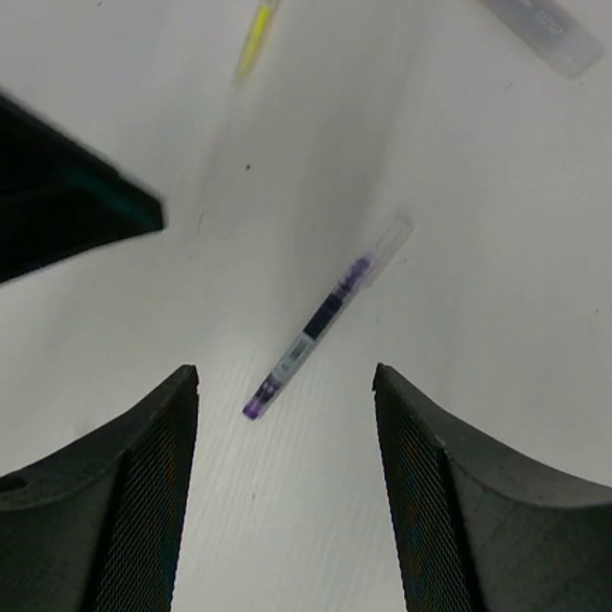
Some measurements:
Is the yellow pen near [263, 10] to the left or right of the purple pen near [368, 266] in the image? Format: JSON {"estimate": "left"}
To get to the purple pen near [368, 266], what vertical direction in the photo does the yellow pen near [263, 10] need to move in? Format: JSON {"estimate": "down"}
